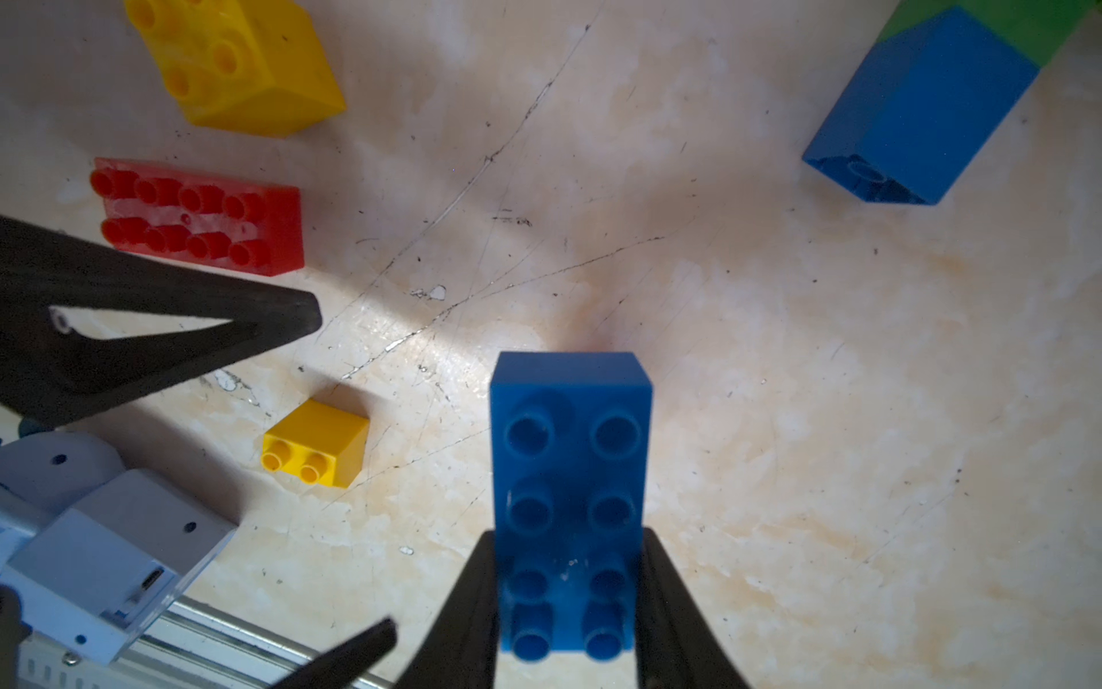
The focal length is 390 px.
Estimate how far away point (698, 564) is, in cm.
20.9
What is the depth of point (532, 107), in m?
0.144
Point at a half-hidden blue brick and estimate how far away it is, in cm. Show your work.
Location: (568, 403)
Opposite edges: (495, 506), (642, 506)
Apparent span = 642 - 495 = 147 px
Physical span ≈ 3.1 cm
Depth = focal length * physical span / apparent span = 390 * 3.1 / 147 = 8.2 cm
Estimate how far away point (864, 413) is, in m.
0.176
